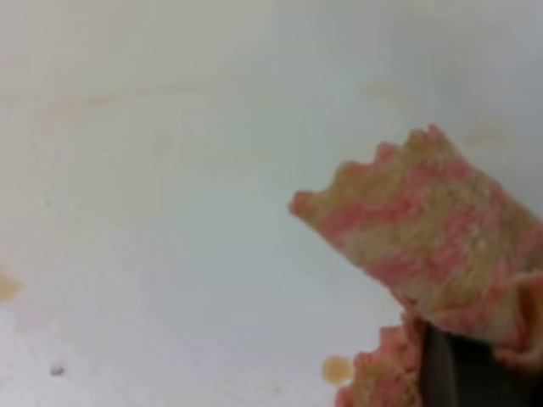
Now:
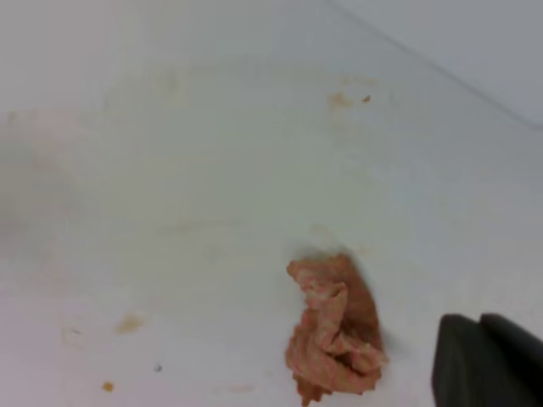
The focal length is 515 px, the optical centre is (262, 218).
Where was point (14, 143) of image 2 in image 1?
out of view
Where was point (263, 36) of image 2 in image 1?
out of view
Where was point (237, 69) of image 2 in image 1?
out of view
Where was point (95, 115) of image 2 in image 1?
out of view
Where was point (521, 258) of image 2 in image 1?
out of view
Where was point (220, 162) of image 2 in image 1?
out of view
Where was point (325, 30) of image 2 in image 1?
out of view
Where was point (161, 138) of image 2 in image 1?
out of view
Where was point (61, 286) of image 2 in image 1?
out of view
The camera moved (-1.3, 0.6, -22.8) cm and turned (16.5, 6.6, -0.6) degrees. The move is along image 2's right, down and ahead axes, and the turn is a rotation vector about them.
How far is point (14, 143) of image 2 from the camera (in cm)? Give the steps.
Match in image 1: out of view, so can't triangulate
Estimated depth ≈ 46.8 cm
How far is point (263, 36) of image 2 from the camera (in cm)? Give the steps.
Match in image 1: out of view, so can't triangulate
Estimated depth ≈ 53.7 cm
